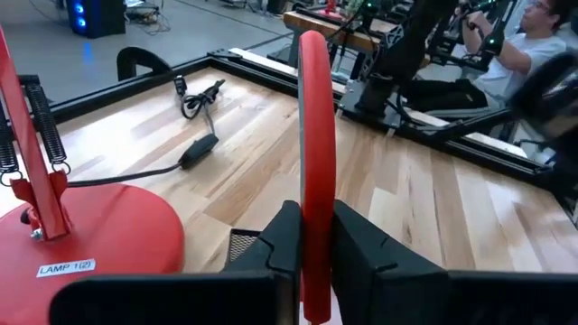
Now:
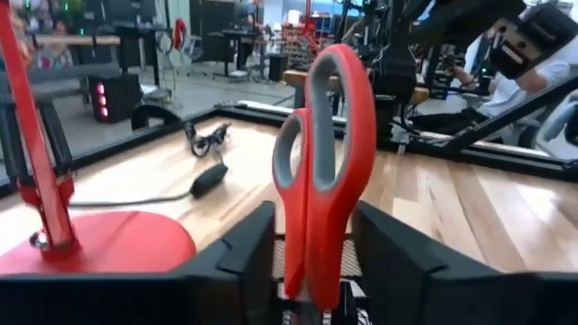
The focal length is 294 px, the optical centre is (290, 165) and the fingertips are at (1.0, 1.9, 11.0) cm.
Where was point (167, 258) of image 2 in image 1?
[157, 245]
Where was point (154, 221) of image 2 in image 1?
[142, 198]
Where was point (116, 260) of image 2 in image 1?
[106, 245]
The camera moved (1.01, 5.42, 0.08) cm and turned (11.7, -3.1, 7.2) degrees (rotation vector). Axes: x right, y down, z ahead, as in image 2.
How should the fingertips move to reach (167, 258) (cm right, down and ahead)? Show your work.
Match in image 1: (157, 245)
Lens distortion: small
With the camera's turn undone = (157, 245) rotated by (-11.7, 3.1, -7.2) degrees = (181, 328)
Shift in y = 328 - 258 = 70 px
Pixels from centre = 328 - 165 = 163 px
Depth = (focal length * move down - pixels from centre * move ahead) / shift = (294 * 5.42 - 163 * 0.08) / 70 = (1593.48 - 13.04) / 70 = 1580.44 / 70 = 22.6 cm
Right of the camera ~ -9.6 cm
Down from the camera ~ 7.3 cm
Offset = (right, down, depth) - fingertips = (-9.6, 7.3, 22.6) - (1.0, 1.9, 11.0) = (-10.6, 5.4, 11.6) cm
Is that point where the fingertips would close? no
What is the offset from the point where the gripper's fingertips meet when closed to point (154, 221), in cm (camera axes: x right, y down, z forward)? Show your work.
Match in image 1: (142, 198)
Lens distortion: small
With the camera's turn undone = (142, 198) rotated by (-11.7, 3.1, -7.2) degrees = (164, 278)
Shift in y = 278 - 221 = 57 px
Pixels from centre = 278 - 165 = 113 px
Depth = (focal length * move down - pixels from centre * move ahead) / shift = (294 * 5.42 - 113 * 0.08) / 57 = (1593.48 - 9.04) / 57 = 1584.44 / 57 = 27.8 cm
Right of the camera ~ -12.9 cm
Down from the camera ~ 5.4 cm
Offset = (right, down, depth) - fingertips = (-12.9, 5.4, 27.8) - (1.0, 1.9, 11.0) = (-13.9, 3.5, 16.8) cm
Is that point where the fingertips would close? no
